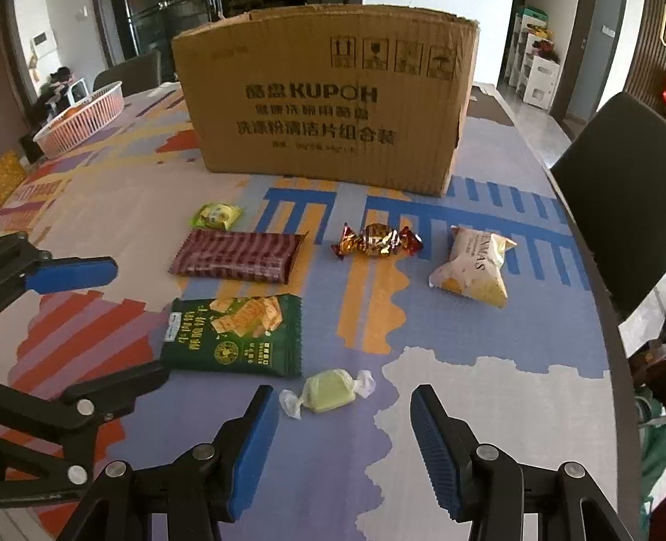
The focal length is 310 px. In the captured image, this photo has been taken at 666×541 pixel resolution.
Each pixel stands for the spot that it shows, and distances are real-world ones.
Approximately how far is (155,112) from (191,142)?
0.834 ft

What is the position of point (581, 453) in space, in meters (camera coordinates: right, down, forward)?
(0.146, 0.102, 0.116)

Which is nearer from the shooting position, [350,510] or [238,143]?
[350,510]

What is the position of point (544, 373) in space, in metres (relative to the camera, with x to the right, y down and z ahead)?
(0.128, 0.059, 0.152)

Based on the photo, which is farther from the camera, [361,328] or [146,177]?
[146,177]

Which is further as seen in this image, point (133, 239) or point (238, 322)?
point (133, 239)

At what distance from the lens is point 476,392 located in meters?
0.15

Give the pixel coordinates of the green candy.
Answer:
(327,390)

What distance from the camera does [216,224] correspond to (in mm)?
228

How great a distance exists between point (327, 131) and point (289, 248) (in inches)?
3.87

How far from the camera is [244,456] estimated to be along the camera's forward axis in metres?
0.07

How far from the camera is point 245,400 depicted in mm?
154

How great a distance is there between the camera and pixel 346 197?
255mm

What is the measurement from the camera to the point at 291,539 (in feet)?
0.35

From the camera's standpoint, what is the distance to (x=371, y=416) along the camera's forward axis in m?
0.15

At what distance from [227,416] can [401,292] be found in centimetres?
12.7

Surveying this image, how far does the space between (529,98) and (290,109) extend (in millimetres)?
3568

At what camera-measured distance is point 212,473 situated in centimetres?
6.5
